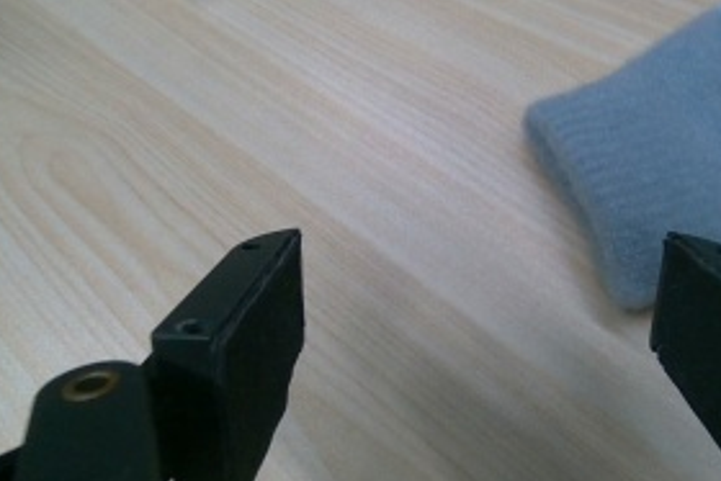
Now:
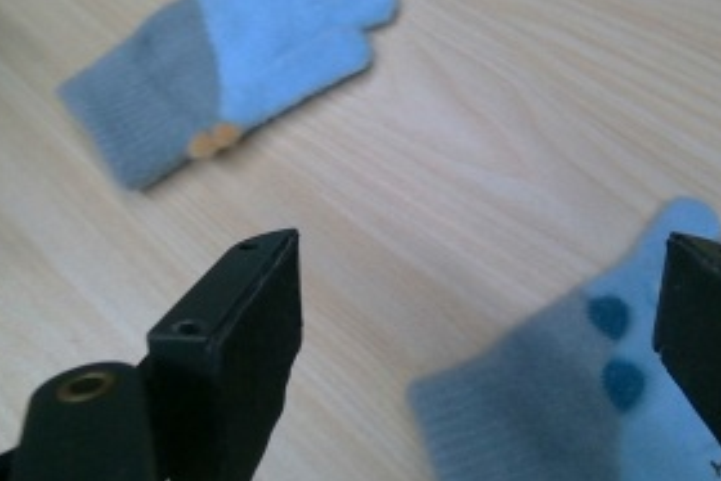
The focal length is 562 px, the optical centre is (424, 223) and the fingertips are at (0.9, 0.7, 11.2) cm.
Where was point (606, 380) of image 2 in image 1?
out of view
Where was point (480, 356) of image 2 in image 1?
[611, 74]
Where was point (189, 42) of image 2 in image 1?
out of view
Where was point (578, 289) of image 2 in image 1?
[709, 10]
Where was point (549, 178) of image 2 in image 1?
out of view
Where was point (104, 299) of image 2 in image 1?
[164, 79]
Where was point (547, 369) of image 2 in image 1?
[689, 77]
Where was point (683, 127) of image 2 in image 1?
out of view
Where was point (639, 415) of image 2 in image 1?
out of view
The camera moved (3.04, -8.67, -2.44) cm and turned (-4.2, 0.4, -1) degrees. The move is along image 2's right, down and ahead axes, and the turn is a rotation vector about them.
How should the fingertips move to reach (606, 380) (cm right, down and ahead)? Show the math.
In image 1: out of view, so can't triangulate
Depth by eye ≈ 15.7 cm
Right of the camera = (x − centre x) × depth / focal length = (606 − 424) × 15.7 / 562 = 5.1 cm
Down from the camera = (y − centre y) × depth / focal length = (380 − 223) × 15.7 / 562 = 4.4 cm
Offset = (right, down, depth) − fingertips = (5.1, 4.4, 15.7) − (0.9, 0.7, 11.2) = (4.2, 3.7, 4.5) cm
Would closing now pinch that exact spot? no
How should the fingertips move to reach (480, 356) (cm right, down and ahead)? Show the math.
In image 1: (611, 74)
Lens distortion: small
With the camera's turn undone = (611, 74) rotated by (4.2, -0.4, 1) degrees = (614, 33)
Disparity in y = 33 − 356 = -323 px
Pixels from centre = 33 − 223 = -190 px
Depth = (focal length × move down − pixels from centre × move ahead) / disparity = (562 × (-8.67) − (-190) × (-2.44)) / (-323) = (-4872.54 − 463.6) / (-323) = -5336.14 / (-323) = 16.5 cm
Right of the camera = (x − centre x) × depth / focal length = (480 − 424) × 16.5 / 562 = 1.6 cm
Down from the camera = (y − centre y) × depth / focal length = (356 − 223) × 16.5 / 562 = 3.9 cm
Offset = (right, down, depth) − fingertips = (1.6, 3.9, 16.5) − (0.9, 0.7, 11.2) = (0.7, 3.2, 5.3) cm
Would closing now pinch that exact spot? no
